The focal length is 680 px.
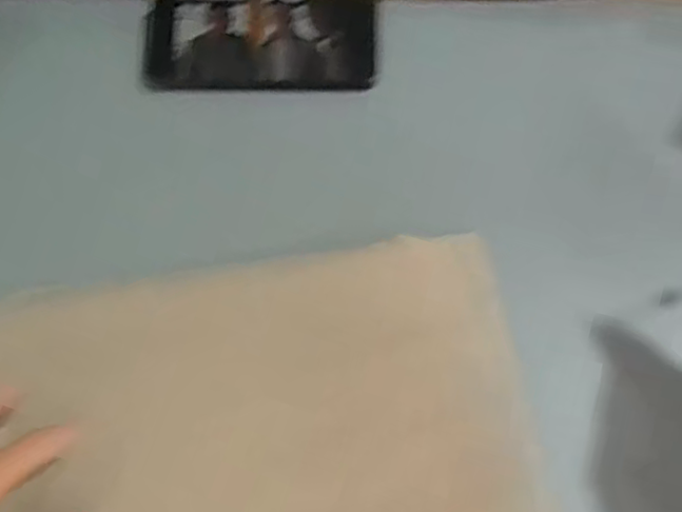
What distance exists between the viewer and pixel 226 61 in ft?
1.61

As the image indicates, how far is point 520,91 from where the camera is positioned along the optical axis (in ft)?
1.55

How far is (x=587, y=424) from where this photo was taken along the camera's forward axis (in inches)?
15.62

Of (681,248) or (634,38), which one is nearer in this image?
(681,248)

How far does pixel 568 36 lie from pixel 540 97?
0.05m

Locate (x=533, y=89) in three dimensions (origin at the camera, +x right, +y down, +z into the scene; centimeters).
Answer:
(13.3, -11.5, 47.1)

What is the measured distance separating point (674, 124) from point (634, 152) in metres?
0.04

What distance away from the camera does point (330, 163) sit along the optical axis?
47.4 centimetres

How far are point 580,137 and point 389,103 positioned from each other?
132 millimetres

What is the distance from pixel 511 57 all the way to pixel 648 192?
130mm

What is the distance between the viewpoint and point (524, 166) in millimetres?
463

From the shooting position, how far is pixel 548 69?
0.47m

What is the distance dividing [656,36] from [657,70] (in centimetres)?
2.9

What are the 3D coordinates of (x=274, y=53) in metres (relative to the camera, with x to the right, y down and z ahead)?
(-0.047, -0.145, 0.494)

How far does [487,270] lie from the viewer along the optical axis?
39.9 cm

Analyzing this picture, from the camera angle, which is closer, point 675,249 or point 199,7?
point 675,249

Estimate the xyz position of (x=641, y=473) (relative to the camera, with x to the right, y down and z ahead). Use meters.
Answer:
(0.169, 0.122, 0.380)

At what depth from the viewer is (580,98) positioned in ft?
1.53

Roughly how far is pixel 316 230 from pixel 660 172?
0.752 ft

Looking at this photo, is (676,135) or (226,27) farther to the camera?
(226,27)

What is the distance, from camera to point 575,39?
0.47m
